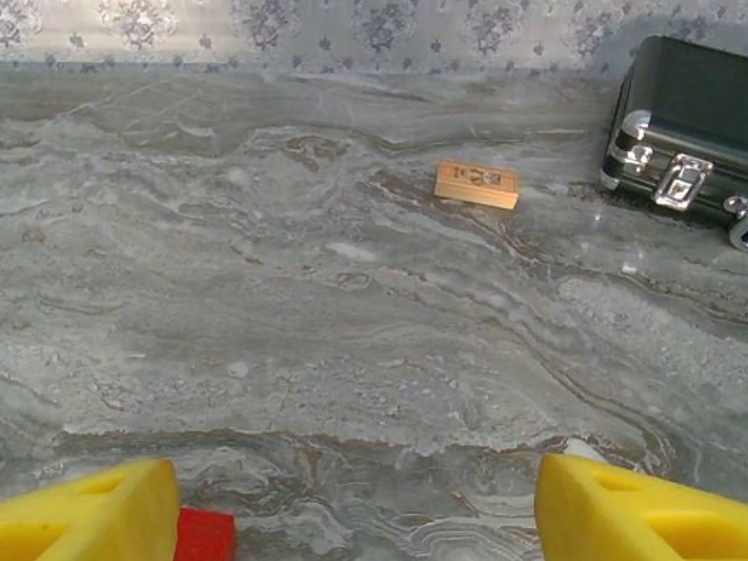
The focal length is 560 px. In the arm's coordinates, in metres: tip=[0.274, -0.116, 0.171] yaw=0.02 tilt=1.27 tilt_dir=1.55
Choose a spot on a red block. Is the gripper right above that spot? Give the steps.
Red block: pixel (200, 558)
Where the gripper would land: below the image
Error right in the image ≈ -0.041 m
Error up in the image ≈ 0.033 m
Image right, in the arm's axes = (cos(yaw), sin(yaw)) = (cos(0.02), sin(0.02)) = (1.000, 0.020)
Image up, in the arm's axes = (-sin(yaw), cos(yaw)) = (-0.020, 1.000)
Move = error right · image right + error up · image up = -0.041 · (1.000, 0.020) + 0.033 · (-0.020, 1.000) = (-0.042, 0.032) m
Target = tip + move = (0.274, -0.116) + (-0.042, 0.032) = (0.232, -0.084) m
Length of the move = √((-0.042)² + 0.032²) = 0.053 m
Lined up (within 0.02 m)? 0.053 ≥ 0.02, so no
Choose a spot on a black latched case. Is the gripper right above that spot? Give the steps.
Black latched case: pixel (718, 127)
Where the gripper would land: below the image
Error right in the image ≈ 0.268 m
Error up in the image ≈ 0.315 m
Image right, in the arm's axes = (cos(yaw), sin(yaw)) = (cos(0.02), sin(0.02)) = (1.000, 0.020)
Image up, in the arm's axes = (-sin(yaw), cos(yaw)) = (-0.020, 1.000)
Move = error right · image right + error up · image up = 0.268 · (1.000, 0.020) + 0.315 · (-0.020, 1.000) = (0.262, 0.320) m
Target = tip + move = (0.274, -0.116) + (0.262, 0.320) = (0.536, 0.204) m
Length of the move = √(0.262² + 0.320²) = 0.414 m
Lined up (within 0.02 m)? 0.414 ≥ 0.02, so no
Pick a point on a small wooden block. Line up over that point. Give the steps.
Small wooden block: pixel (477, 184)
Where the gripper would land: below the image
Error right in the image ≈ 0.107 m
Error up in the image ≈ 0.300 m
Image right, in the arm's axes = (cos(yaw), sin(yaw)) = (cos(0.02), sin(0.02)) = (1.000, 0.020)
Image up, in the arm's axes = (-sin(yaw), cos(yaw)) = (-0.020, 1.000)
Move = error right · image right + error up · image up = 0.107 · (1.000, 0.020) + 0.300 · (-0.020, 1.000) = (0.101, 0.302) m
Target = tip + move = (0.274, -0.116) + (0.101, 0.302) = (0.375, 0.186) m
Length of the move = √(0.101² + 0.302²) = 0.318 m
Lined up before the move (within 0.02 m)? 0.318 ≥ 0.02, so no
